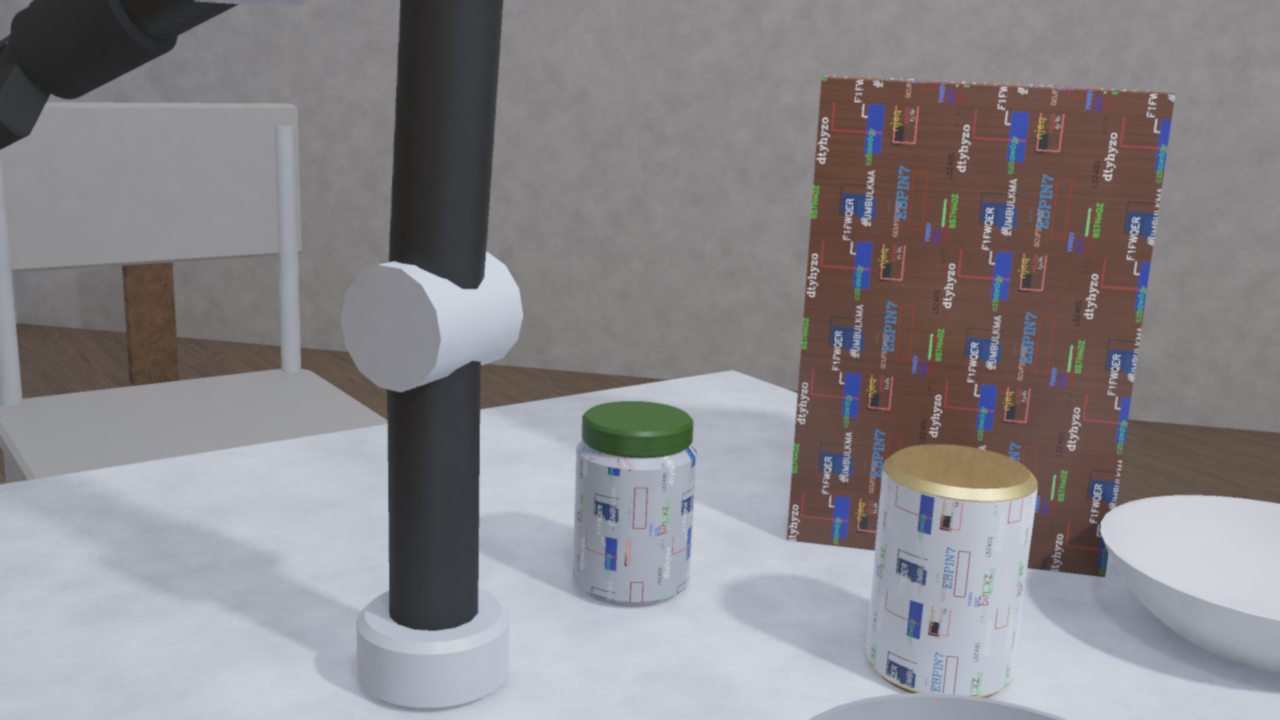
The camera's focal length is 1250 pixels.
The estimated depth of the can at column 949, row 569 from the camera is 58.7 centimeters.
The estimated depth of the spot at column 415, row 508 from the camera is 56.6 centimeters.
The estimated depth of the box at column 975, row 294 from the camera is 73.5 centimeters.
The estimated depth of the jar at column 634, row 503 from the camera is 67.2 centimeters.
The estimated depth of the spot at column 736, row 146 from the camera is 344.6 centimeters.
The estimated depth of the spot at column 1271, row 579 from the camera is 73.7 centimeters.
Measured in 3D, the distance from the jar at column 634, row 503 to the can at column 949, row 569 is 17.3 centimeters.
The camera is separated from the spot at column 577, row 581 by 70.4 centimeters.
